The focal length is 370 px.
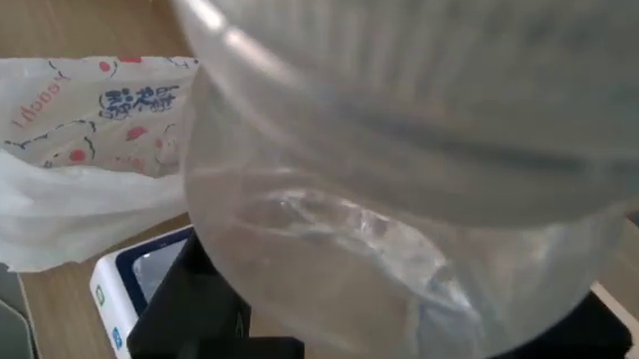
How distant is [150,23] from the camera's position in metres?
0.79

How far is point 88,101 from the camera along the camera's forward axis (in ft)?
1.39

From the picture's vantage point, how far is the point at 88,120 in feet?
1.44

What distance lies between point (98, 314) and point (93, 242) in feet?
0.23

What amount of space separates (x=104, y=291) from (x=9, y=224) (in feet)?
0.35

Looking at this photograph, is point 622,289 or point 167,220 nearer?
point 622,289

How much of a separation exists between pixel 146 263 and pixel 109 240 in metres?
0.06

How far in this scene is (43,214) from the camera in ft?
1.13

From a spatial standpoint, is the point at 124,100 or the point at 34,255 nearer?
the point at 34,255

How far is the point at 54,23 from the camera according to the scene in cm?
63.5

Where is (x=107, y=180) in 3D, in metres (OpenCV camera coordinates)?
(-0.193, 0.000, 0.334)

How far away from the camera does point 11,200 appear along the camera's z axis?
1.074ft

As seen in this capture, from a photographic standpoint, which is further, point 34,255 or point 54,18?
point 54,18

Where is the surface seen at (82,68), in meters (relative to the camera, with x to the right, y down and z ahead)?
(-0.255, -0.120, 0.392)

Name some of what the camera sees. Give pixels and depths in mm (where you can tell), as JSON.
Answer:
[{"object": "bag", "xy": [67, 169], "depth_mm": 322}, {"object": "scanner", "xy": [140, 287], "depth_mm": 343}, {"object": "bottle", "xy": [409, 202]}]

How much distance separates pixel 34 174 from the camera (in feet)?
1.02

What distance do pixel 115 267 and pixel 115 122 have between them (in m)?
0.21

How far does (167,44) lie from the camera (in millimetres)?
761
